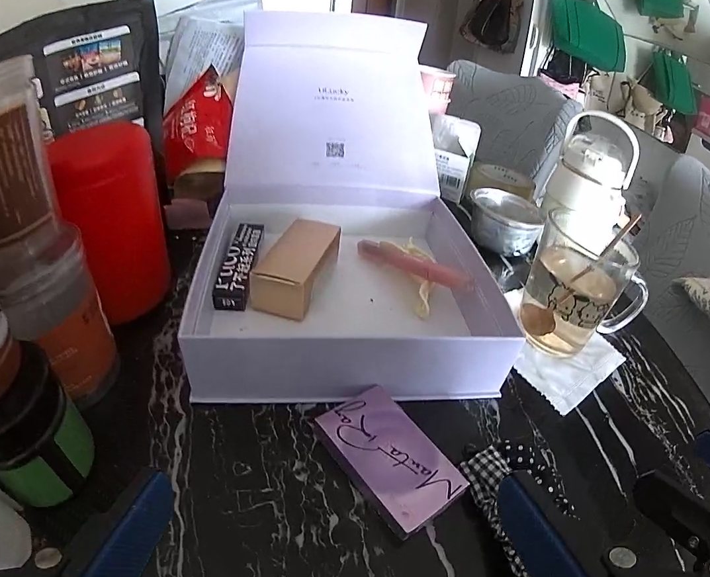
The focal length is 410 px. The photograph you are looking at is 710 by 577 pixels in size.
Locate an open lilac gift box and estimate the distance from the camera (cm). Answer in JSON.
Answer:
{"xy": [352, 362], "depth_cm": 24.5}

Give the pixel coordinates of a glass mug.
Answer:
(574, 287)

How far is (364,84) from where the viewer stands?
45.3 centimetres

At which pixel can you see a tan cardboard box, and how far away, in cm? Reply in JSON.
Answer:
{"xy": [296, 269], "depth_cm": 31.1}

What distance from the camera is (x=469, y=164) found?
54.6 centimetres

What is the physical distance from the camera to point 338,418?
23.6cm

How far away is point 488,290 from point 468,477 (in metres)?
0.152

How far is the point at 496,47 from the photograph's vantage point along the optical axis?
6.196 feet

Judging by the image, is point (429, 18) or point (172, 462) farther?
point (429, 18)

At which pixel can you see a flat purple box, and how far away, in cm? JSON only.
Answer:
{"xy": [390, 466], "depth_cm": 21.2}

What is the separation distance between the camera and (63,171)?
21.3 cm

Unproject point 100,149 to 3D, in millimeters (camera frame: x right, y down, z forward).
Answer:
(-173, -105, 232)

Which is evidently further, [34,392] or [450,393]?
[450,393]

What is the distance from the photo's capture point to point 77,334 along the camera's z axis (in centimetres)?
20.8

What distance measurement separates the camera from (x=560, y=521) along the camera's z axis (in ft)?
0.248

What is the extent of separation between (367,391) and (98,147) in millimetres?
252

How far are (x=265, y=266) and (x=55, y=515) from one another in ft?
0.763

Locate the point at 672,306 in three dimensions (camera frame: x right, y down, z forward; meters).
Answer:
(0.505, 0.004, 0.501)

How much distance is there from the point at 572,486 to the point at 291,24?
21.92 inches

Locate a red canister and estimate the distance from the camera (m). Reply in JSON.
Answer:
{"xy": [108, 217], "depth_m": 0.246}

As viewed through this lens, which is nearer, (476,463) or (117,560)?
(117,560)

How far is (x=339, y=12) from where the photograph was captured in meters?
0.422

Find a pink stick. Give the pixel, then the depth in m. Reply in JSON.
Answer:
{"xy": [415, 264], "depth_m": 0.356}
